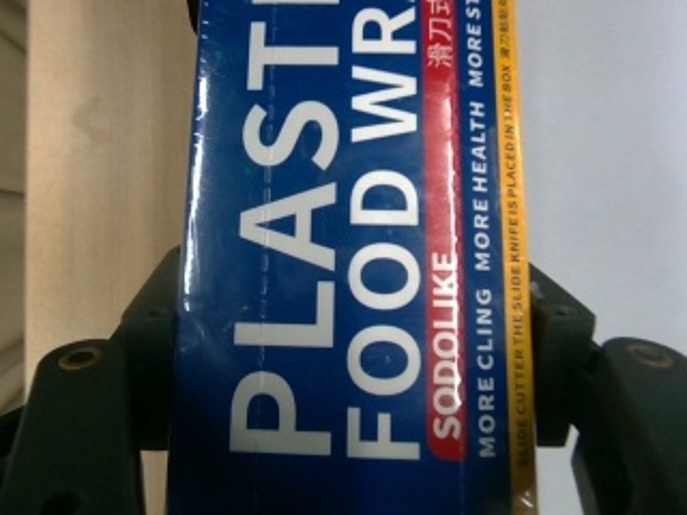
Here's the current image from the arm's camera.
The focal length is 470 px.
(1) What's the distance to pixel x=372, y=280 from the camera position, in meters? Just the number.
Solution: 0.072
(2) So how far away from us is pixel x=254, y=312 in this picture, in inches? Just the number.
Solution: 2.8
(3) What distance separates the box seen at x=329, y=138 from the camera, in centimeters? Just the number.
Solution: 7.5
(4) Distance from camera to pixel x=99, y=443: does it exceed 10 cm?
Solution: no
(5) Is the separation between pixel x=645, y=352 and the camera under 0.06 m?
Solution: no
